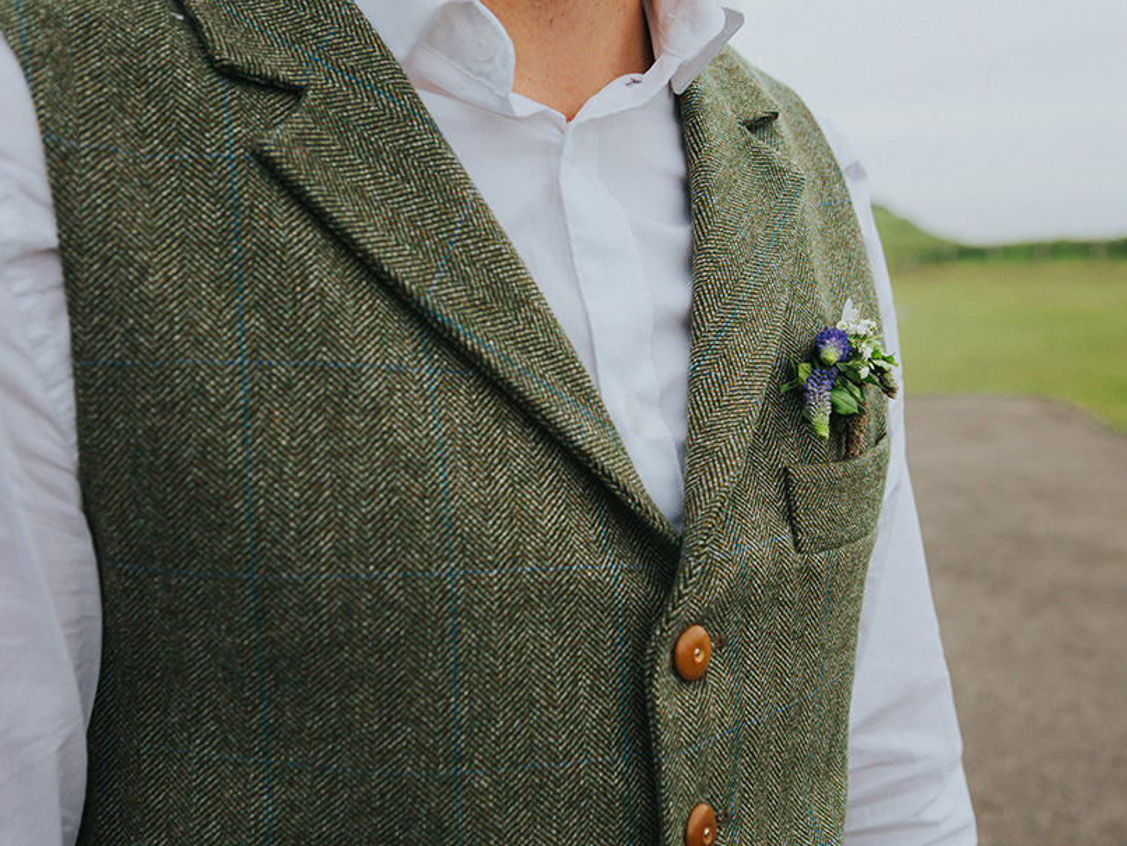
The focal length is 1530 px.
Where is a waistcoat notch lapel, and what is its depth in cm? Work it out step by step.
Location: (733, 277)
Endpoints: (699, 546), (729, 51)
Size in pixels = √((729 - 699)² + (546 - 51)²) = 496 px
True size ≈ 22.1 cm
Distance = focal length · true size / size in pixels = 1530 · 22.1 / 496 = 68.2 cm
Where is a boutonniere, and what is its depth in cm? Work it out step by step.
Location: (843, 378)
Endpoints: (827, 438), (856, 306)
Size in pixels = √((856 - 827)² + (438 - 306)²) = 135 px
True size ≈ 6.0 cm
Distance = focal length · true size / size in pixels = 1530 · 6.0 / 135 = 68.0 cm
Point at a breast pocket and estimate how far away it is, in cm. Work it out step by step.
Location: (836, 498)
Endpoints: (794, 536), (889, 452)
Size in pixels = √((889 - 794)² + (536 - 452)²) = 127 px
True size ≈ 5.7 cm
Distance = focal length · true size / size in pixels = 1530 · 5.7 / 127 = 68.7 cm
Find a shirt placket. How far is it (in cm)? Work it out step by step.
Location: (618, 313)
Endpoints: (571, 123), (674, 520)
Size in pixels = √((674 - 571)² + (520 - 123)²) = 410 px
True size ≈ 17.5 cm
Distance = focal length · true size / size in pixels = 1530 · 17.5 / 410 = 65.3 cm
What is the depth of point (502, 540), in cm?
59.1
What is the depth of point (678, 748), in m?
0.617
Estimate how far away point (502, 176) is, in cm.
65.0
